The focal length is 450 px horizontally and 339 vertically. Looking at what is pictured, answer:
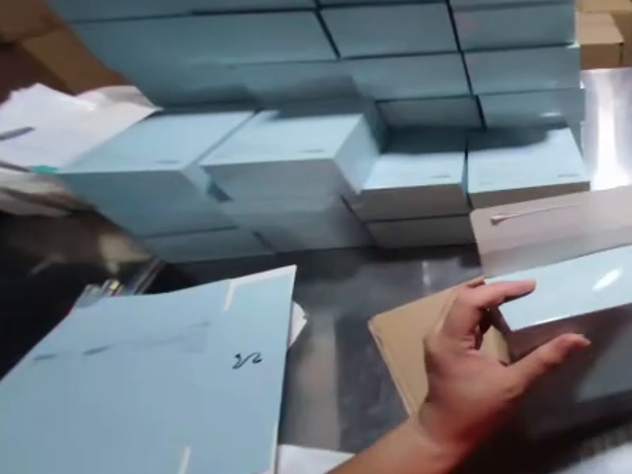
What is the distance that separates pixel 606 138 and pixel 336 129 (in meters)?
3.73

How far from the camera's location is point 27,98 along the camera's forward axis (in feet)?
3.67

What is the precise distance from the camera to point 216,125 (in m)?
0.68

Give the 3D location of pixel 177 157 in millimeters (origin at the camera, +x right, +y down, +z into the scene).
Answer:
(-129, -112, 608)

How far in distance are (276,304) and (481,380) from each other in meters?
0.33

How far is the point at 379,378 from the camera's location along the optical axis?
1.806 feet

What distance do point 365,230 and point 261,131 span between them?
0.619 feet

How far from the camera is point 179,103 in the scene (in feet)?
2.53

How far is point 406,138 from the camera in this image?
25.11 inches

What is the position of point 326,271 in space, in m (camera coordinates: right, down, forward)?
(0.013, 0.061, 0.682)

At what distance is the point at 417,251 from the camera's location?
69.7 centimetres

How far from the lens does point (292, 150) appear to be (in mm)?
543

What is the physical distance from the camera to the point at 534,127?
0.56m

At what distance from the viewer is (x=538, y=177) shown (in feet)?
1.51

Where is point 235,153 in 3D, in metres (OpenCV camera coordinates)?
(-0.075, -0.116, 0.576)

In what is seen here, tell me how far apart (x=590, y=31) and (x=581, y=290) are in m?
1.90
